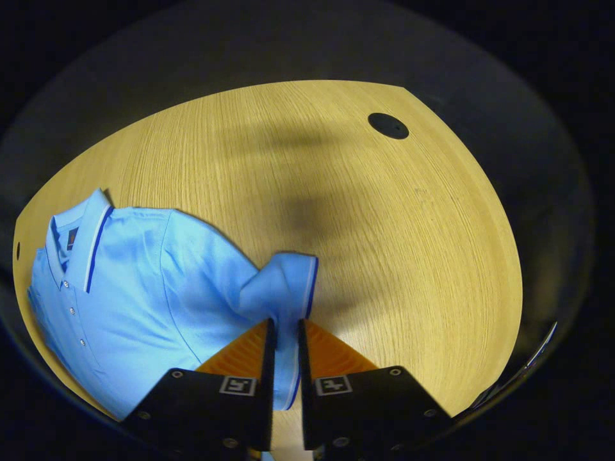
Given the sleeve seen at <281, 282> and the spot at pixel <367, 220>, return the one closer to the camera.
sleeve seen at <281, 282>
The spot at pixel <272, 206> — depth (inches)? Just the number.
6.2
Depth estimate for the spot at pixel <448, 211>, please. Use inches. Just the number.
6.9
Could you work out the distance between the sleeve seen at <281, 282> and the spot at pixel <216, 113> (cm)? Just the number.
23.6
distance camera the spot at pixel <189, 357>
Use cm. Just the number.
11.2
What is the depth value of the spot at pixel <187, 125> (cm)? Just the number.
18.9
